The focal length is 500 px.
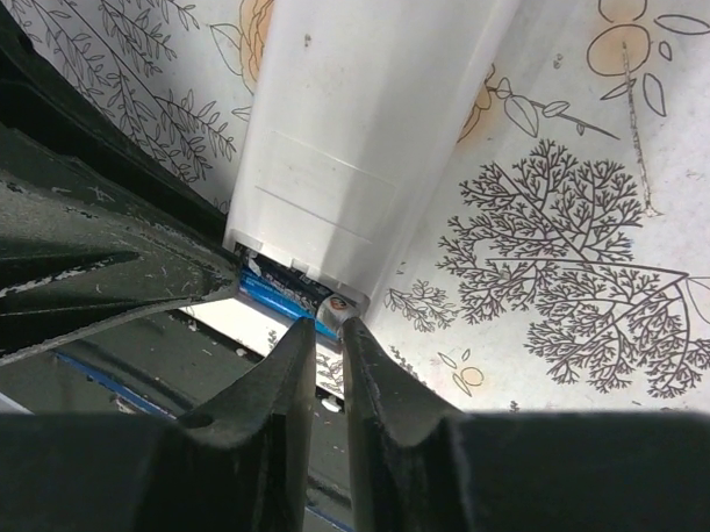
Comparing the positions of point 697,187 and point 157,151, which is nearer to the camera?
point 697,187

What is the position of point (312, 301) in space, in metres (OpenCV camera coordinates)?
(-0.014, 0.011, 0.156)

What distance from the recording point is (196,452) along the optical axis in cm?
4.0

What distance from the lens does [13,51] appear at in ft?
0.395

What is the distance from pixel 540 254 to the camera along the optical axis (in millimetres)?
143

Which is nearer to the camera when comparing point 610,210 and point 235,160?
point 610,210

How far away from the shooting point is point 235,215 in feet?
0.495

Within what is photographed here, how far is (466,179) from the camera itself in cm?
14.1

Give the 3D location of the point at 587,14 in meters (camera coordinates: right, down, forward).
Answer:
(0.053, -0.057, 0.116)

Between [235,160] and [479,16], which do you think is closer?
[479,16]

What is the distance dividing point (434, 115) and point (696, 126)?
0.060 metres

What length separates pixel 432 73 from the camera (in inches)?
4.52

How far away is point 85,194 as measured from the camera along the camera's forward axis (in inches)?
4.57

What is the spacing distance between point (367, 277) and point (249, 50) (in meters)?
0.075

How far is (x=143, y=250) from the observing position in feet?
0.442

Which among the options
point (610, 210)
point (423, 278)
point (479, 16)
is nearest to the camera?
point (479, 16)

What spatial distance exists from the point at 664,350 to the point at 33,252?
0.564 ft

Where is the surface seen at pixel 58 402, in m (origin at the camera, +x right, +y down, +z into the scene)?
(-0.158, 0.073, 0.258)

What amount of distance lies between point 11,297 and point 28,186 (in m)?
0.045

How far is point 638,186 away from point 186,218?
5.08 inches

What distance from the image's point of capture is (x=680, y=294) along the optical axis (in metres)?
0.136

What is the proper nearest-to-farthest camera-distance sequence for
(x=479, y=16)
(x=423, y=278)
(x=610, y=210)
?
(x=479, y=16), (x=610, y=210), (x=423, y=278)
